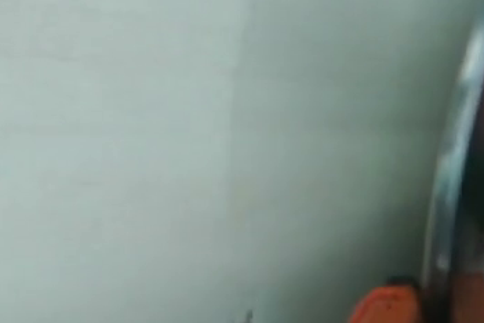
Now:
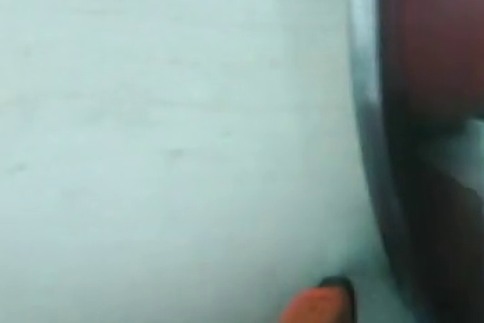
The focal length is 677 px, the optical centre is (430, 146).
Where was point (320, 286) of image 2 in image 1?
on the gripper
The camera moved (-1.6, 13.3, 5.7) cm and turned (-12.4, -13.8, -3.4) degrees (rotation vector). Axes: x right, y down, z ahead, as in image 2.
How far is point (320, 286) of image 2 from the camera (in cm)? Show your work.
Same point in image 1: it moves with the camera, so can't triangulate
Depth by eye ≈ 10.9 cm
